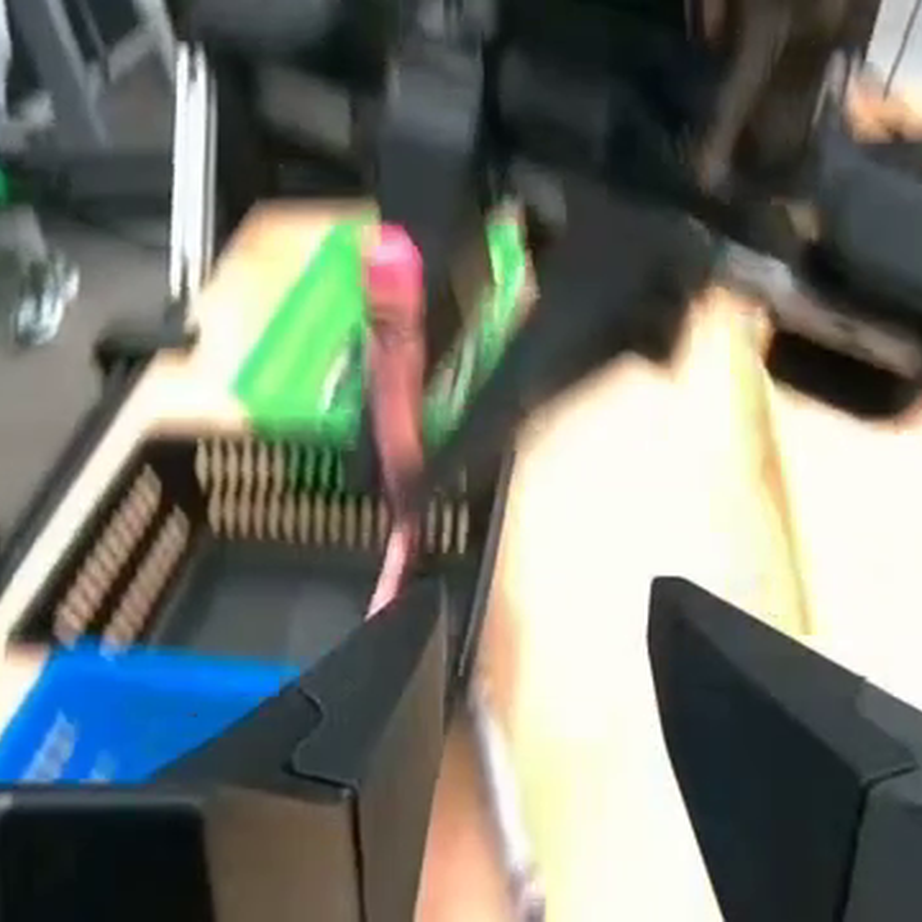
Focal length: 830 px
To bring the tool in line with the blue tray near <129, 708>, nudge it left.
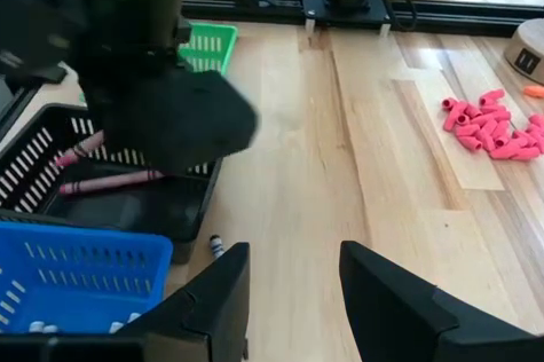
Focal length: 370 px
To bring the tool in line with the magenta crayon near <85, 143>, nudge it left.
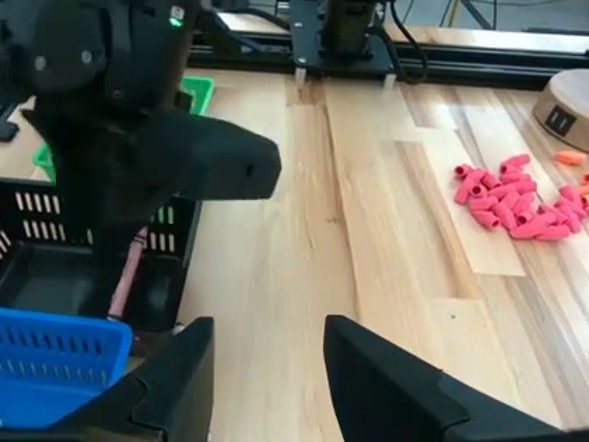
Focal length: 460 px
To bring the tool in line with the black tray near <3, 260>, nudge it left.
